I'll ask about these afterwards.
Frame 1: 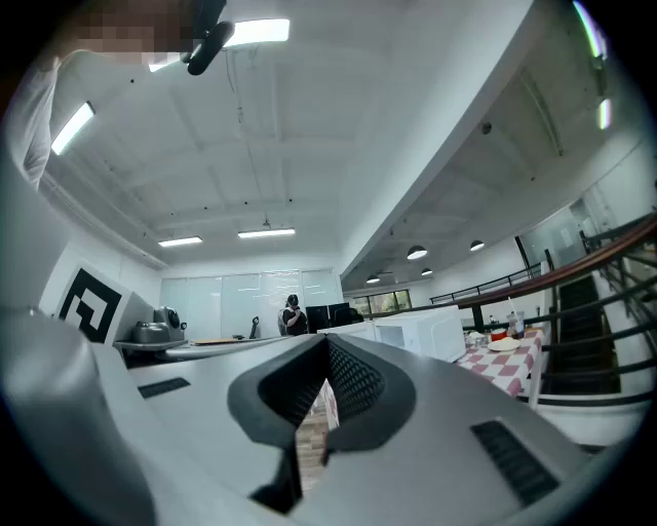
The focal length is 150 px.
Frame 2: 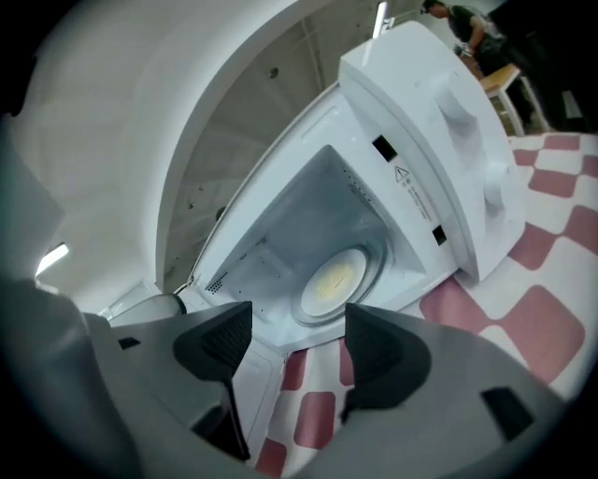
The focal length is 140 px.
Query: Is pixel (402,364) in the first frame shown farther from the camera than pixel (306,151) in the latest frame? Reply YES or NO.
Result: NO.
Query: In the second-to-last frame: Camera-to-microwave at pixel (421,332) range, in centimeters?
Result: 54 centimetres.
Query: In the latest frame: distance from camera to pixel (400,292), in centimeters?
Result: 14 centimetres.
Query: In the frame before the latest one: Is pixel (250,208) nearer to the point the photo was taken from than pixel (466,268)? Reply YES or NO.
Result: YES.
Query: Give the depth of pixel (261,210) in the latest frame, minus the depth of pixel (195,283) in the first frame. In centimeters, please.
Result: -369 centimetres.
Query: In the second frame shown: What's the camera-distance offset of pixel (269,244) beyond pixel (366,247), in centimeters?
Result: 17 centimetres.
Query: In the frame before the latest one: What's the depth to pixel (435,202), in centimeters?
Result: 315 centimetres.
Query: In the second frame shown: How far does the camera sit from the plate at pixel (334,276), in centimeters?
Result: 28 centimetres.
